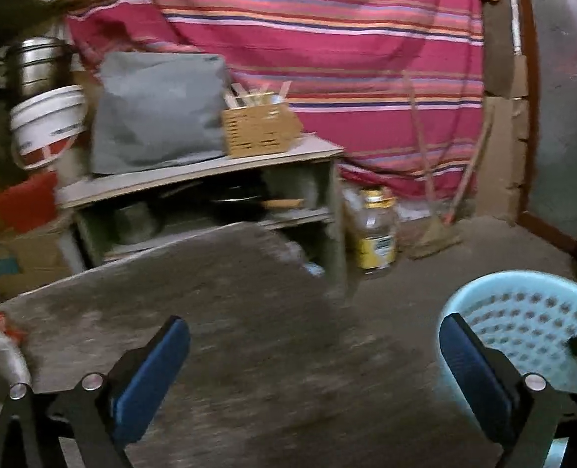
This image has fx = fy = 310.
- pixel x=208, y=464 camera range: 16.9 centimeters
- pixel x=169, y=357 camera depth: 9.3 centimeters
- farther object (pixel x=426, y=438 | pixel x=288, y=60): Pixel x=288, y=60
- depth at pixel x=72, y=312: 33.9 centimeters
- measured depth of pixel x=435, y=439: 16.0 centimeters
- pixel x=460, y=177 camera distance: 139.3 centimeters
